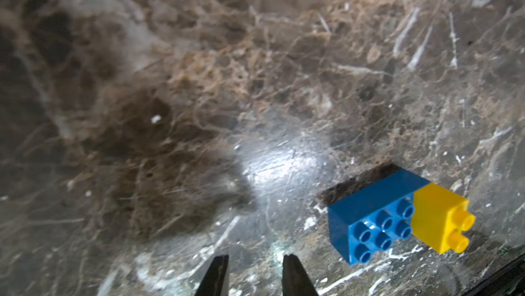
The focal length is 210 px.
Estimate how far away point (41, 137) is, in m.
0.074
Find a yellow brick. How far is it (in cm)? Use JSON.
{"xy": [437, 215], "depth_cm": 11.8}
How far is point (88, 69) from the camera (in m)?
0.072
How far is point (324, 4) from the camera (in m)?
0.093
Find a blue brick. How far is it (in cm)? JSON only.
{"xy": [376, 215], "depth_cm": 12.3}
